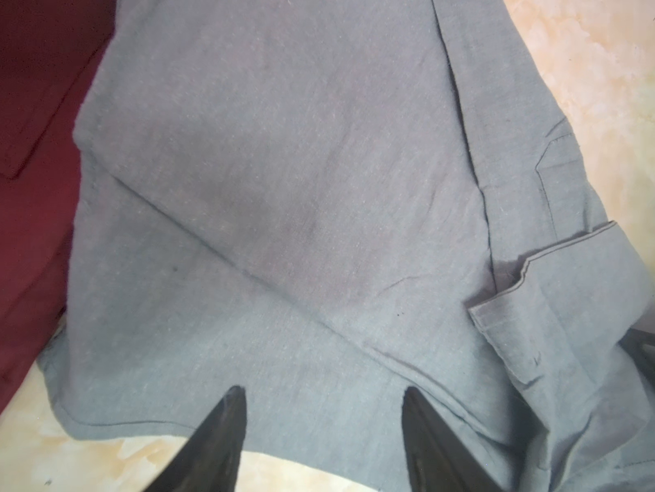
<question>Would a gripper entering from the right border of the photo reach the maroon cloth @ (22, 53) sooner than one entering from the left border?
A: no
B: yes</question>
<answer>A: no</answer>
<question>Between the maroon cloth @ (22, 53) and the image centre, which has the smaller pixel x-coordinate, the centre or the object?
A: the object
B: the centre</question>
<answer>A: the object</answer>
